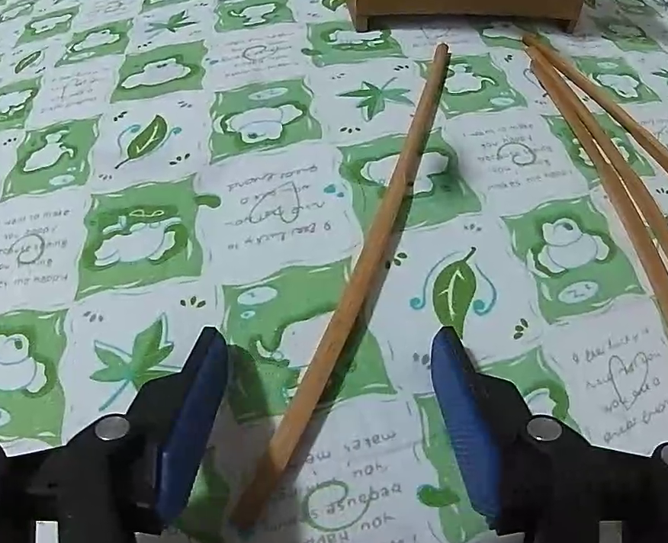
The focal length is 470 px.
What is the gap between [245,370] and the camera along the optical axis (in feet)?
0.410

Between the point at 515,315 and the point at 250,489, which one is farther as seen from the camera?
the point at 515,315

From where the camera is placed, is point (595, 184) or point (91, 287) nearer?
point (91, 287)

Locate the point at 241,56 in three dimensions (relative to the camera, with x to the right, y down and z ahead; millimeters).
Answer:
(-45, -102, 205)

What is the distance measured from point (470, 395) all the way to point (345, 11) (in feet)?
0.725

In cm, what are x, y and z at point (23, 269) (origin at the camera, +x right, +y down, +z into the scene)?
(-10.9, 0.2, 13.9)

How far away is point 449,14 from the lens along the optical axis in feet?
0.759

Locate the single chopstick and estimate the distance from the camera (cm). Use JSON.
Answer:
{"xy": [367, 266], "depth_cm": 14.3}

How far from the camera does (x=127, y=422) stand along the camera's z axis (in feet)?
0.253

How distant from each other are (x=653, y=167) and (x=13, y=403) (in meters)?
0.260

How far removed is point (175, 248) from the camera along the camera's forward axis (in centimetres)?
14.6

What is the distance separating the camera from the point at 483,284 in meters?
0.141

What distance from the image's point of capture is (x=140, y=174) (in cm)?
16.3

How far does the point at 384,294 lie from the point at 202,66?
0.469ft

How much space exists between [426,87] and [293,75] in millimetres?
60

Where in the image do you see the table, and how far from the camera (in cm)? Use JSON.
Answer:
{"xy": [40, 175], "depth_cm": 16.3}

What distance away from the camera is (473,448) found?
0.082m

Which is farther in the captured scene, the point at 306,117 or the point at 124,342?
the point at 306,117

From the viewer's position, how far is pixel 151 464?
72mm
